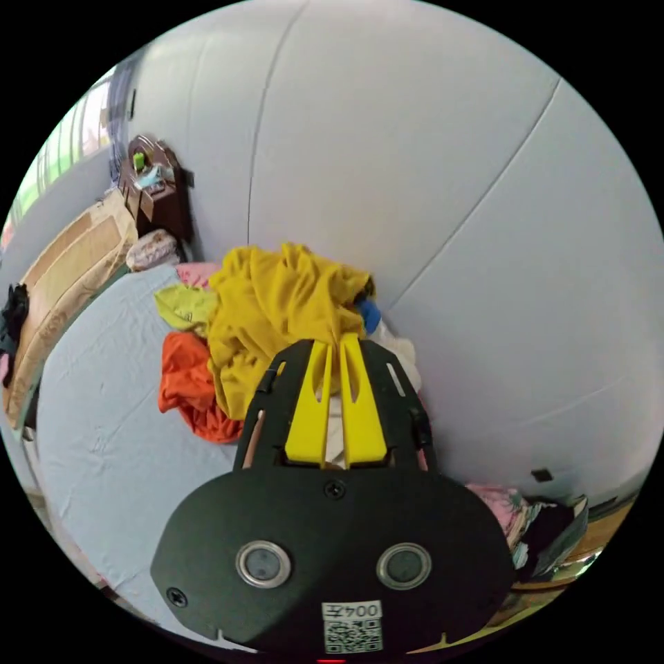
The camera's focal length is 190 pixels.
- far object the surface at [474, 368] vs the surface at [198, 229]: surface at [198, 229]
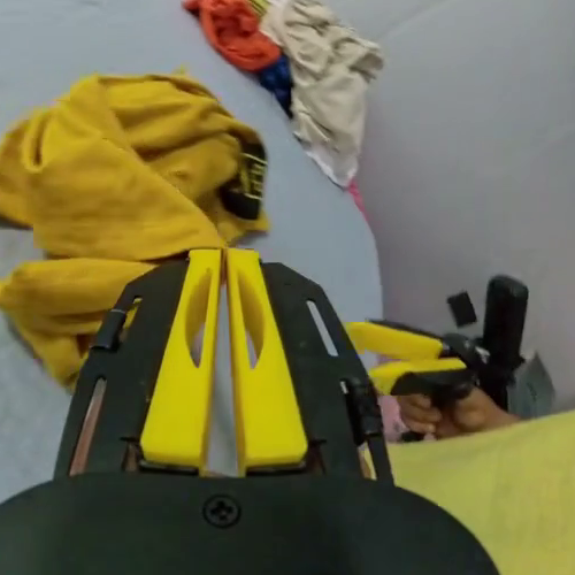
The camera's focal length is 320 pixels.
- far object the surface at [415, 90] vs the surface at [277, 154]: surface at [415, 90]
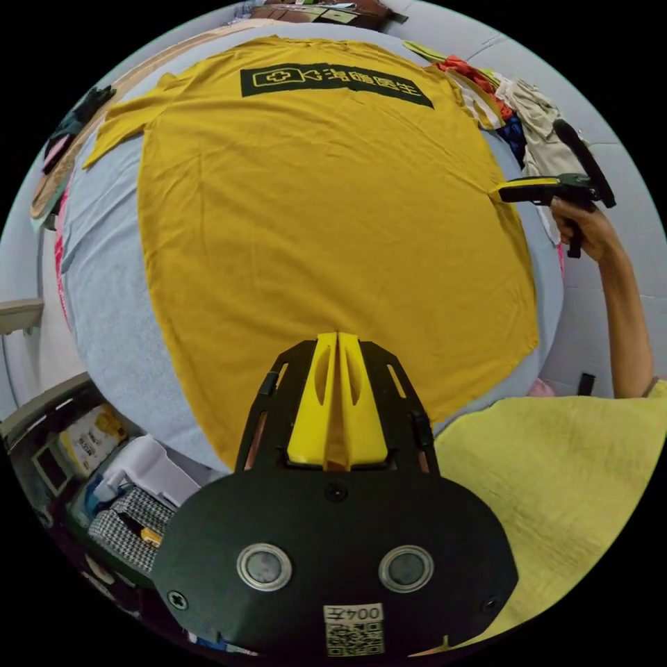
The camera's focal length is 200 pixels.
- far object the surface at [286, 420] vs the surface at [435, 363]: surface at [435, 363]
